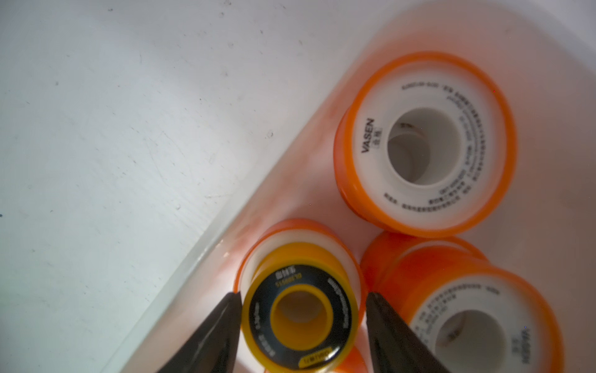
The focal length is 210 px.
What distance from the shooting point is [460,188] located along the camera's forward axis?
0.087m

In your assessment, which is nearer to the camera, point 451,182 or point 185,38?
point 451,182

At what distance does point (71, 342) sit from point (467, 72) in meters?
0.266

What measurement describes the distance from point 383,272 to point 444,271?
0.028 meters

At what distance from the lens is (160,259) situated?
0.136m

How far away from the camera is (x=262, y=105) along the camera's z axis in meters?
0.134

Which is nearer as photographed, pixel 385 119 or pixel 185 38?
pixel 385 119

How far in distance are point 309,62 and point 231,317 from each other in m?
0.137

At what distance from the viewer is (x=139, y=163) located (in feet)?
0.442

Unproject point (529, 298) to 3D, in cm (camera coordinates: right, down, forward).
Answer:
(9.2, 4.2, 8.3)

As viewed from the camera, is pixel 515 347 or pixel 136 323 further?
pixel 136 323

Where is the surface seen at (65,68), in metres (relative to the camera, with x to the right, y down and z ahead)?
(-0.150, -0.070, 0.133)

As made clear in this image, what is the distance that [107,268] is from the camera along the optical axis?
0.136 m

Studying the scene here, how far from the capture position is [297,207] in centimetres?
13.3

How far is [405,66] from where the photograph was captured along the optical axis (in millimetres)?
86

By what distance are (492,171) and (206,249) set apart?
0.509 feet

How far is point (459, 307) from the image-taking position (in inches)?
3.25
